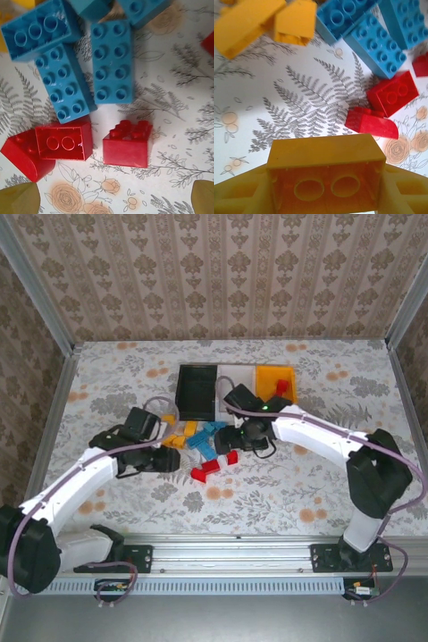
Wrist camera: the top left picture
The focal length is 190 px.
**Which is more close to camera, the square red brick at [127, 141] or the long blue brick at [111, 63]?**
The square red brick

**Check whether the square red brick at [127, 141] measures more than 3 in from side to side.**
No

